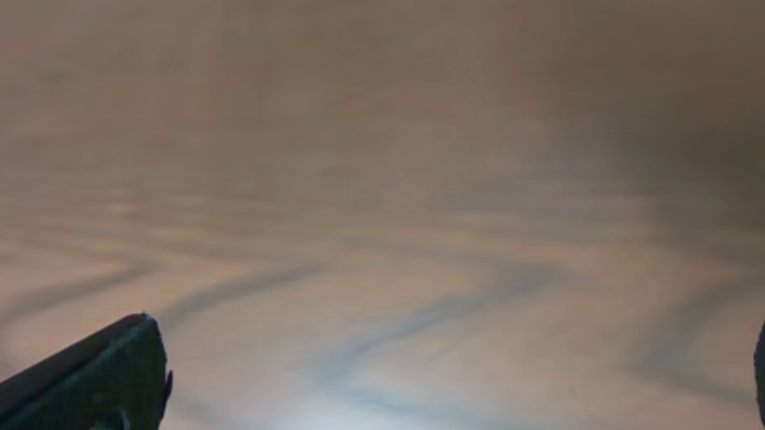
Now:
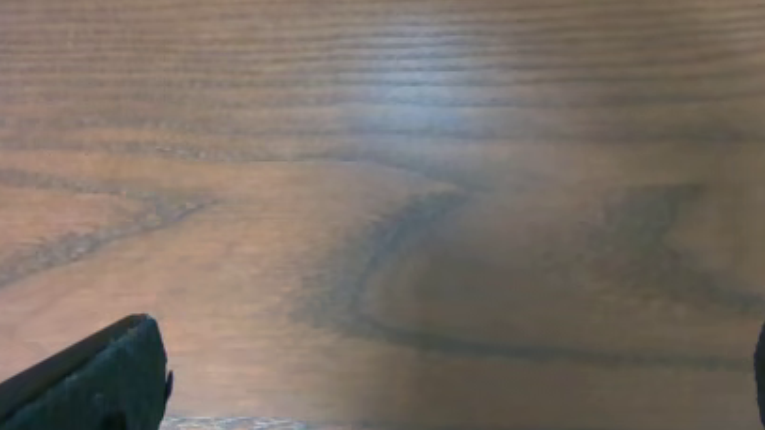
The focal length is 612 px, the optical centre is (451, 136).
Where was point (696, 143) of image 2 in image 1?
out of view
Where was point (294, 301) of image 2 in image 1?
[627, 357]
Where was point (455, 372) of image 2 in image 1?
[761, 425]
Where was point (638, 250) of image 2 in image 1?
out of view
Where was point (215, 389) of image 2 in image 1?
[576, 418]
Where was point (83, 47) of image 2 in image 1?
[441, 143]
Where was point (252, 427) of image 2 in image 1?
out of view
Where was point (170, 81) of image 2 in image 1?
[510, 172]
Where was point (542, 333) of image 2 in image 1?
out of view
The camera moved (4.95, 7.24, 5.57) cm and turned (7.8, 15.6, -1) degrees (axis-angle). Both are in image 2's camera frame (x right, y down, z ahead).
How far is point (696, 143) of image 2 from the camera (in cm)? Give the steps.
Match in image 1: out of view, so can't triangulate
Estimated depth ~ 20.7 cm
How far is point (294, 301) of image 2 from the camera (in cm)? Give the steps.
Match in image 1: (627, 357)
Lens distortion: small
Without the rotation = (627, 357) rotated by (-7.8, -15.6, 1) degrees = (456, 448)
Disparity in x = 456 - 294 = 162 px
Pixels from centre = 456 - 451 = 5 px
Depth = (focal length * move right - pixels from centre * move ahead) / disparity = (612 * 4.95 - 5 * 5.57) / 162 = (3029.4 - 27.85) / 162 = 3001.55 / 162 = 18.5 cm
